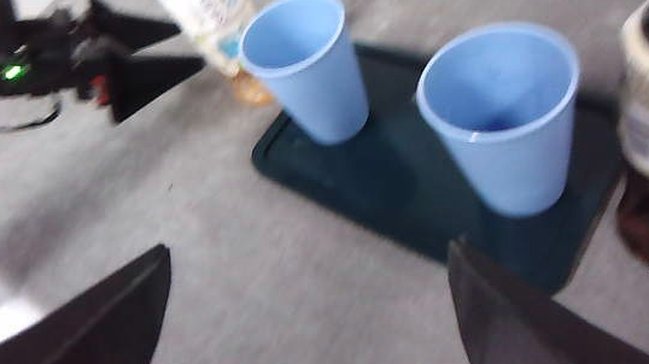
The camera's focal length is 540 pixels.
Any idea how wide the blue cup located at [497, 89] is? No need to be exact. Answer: Probably around 8 centimetres.
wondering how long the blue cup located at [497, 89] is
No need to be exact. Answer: Roughly 12 centimetres at its longest.
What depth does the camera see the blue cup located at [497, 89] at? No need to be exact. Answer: Approximately 35 centimetres.
